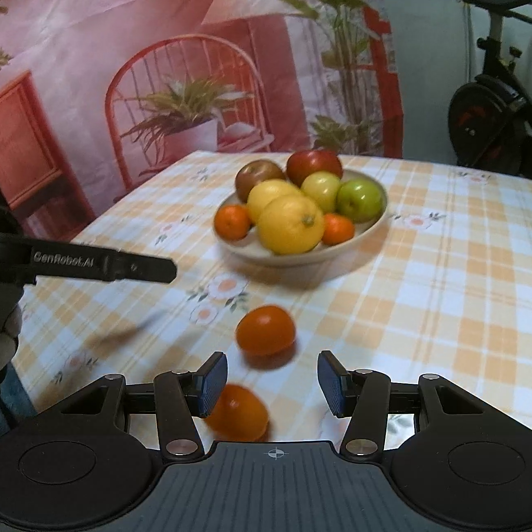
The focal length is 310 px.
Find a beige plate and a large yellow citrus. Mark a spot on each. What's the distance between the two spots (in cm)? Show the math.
Beige plate: at (317, 253), depth ≈ 25.4 cm
Large yellow citrus: at (289, 226), depth ≈ 23.7 cm
Difference across the image ≈ 3.1 cm
Depth difference = 25.4 - 23.7 = 1.7 cm
Distance = √(difference across the image² + depth difference²) = √(3.1² + 1.7²) = 3.5 cm
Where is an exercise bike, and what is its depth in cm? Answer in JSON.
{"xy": [499, 130], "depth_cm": 84.6}
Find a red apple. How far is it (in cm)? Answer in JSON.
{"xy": [303, 163], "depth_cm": 33.5}
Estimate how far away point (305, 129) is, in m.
0.815
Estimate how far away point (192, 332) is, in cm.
25.6
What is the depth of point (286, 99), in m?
0.742
